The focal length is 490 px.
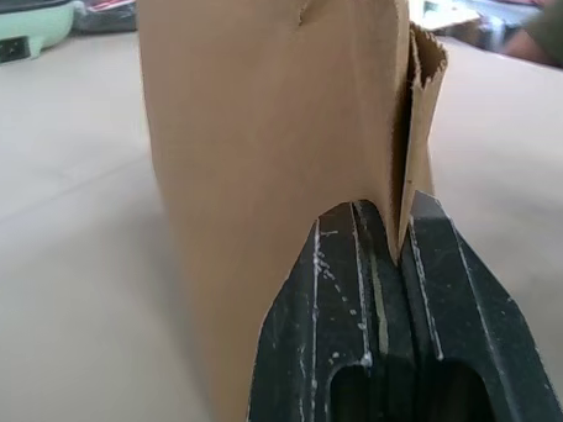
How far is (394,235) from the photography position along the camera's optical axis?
0.071 m

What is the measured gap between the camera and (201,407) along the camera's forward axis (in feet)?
0.541

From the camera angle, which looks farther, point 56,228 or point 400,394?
point 56,228

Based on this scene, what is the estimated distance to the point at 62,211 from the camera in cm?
25.3

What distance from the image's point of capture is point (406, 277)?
6.5 cm

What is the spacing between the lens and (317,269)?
6.6 centimetres

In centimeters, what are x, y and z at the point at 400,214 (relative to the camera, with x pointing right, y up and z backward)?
(1.8, 0.0, -7.2)

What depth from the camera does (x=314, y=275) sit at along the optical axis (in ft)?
0.215

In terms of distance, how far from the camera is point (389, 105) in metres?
0.071

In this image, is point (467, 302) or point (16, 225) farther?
point (16, 225)

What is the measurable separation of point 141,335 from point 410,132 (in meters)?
0.150

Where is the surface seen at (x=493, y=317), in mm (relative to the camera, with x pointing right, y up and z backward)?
(27, -14, -59)

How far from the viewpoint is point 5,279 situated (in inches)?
8.31

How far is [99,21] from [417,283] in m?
0.525

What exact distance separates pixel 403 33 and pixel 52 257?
20.1 cm

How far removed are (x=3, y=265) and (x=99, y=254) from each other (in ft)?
0.124

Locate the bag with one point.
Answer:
(266, 70)

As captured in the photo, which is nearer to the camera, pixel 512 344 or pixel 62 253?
pixel 512 344
